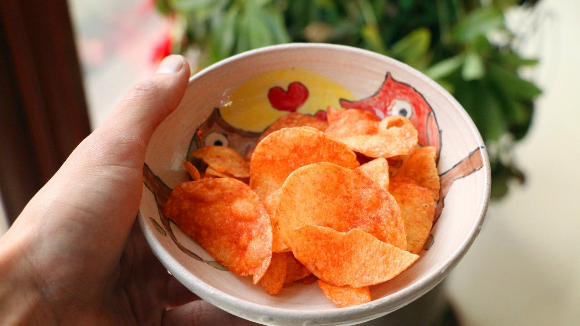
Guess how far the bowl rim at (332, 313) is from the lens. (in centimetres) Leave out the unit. 24.8
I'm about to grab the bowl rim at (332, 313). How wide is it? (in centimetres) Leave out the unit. 12.6
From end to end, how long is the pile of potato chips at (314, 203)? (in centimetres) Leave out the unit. 12.6
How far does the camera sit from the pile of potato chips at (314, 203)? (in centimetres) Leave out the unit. 29.0
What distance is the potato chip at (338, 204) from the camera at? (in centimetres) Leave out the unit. 29.3
